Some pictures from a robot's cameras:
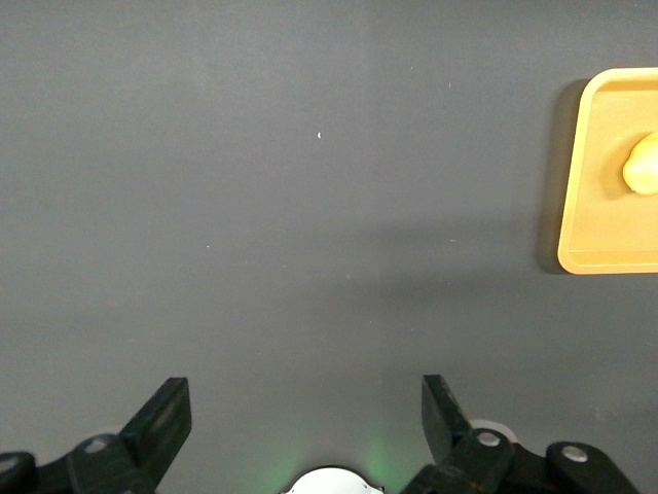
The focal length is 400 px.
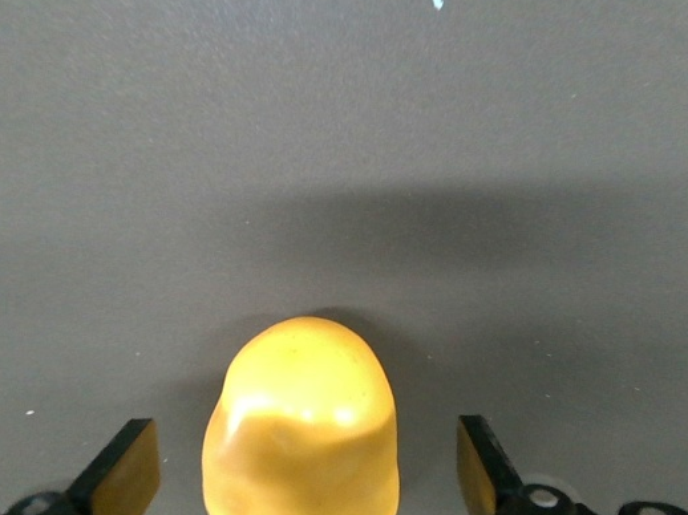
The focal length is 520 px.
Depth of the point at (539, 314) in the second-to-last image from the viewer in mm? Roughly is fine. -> About 601 millimeters.
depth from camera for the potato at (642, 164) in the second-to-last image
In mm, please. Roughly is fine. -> About 507 millimeters.
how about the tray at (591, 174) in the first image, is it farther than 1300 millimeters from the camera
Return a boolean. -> False
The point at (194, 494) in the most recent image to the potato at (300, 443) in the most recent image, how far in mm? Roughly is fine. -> About 97 millimeters.
